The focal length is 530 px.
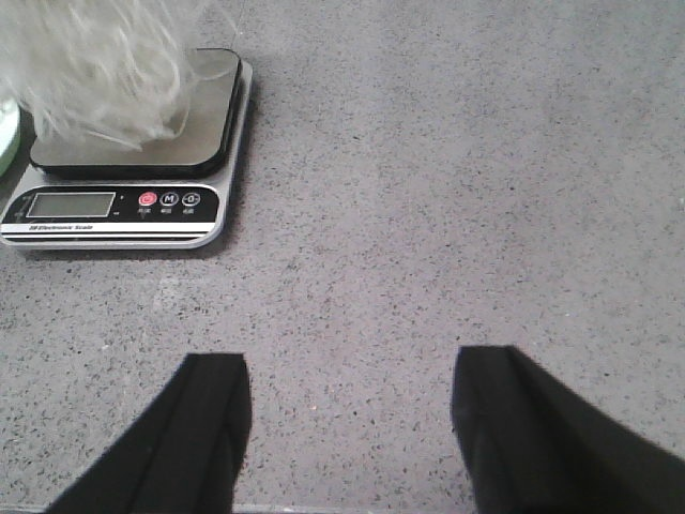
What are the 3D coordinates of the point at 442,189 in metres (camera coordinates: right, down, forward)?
(0.076, -0.041, 0.386)

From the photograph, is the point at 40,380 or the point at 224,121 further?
the point at 224,121

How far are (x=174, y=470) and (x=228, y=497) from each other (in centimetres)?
2.2

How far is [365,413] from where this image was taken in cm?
28.4

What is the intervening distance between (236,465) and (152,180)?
30.5 cm

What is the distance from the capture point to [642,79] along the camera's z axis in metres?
0.460

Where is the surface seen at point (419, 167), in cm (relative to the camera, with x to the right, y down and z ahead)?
(6.1, -5.9, 40.1)

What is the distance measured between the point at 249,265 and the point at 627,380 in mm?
232

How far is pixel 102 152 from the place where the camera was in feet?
1.202

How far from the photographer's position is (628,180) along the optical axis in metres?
0.385

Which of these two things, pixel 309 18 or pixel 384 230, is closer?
pixel 384 230

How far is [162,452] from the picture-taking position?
0.249 feet

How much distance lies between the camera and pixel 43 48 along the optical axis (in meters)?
0.330

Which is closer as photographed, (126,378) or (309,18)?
(126,378)

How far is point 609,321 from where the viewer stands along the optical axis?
1.032ft

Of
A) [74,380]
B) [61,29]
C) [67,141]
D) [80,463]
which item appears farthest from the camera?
[67,141]

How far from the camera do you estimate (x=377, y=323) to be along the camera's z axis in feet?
1.042

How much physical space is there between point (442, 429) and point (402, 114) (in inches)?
10.37

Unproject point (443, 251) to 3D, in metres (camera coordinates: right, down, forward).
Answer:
(0.069, 0.004, 0.350)

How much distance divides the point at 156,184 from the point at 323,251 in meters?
0.124

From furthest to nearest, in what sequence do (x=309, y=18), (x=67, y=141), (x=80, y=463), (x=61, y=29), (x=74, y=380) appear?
(x=309, y=18)
(x=67, y=141)
(x=61, y=29)
(x=74, y=380)
(x=80, y=463)

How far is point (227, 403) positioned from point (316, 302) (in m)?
0.240

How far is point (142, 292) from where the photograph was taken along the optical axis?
0.336 m
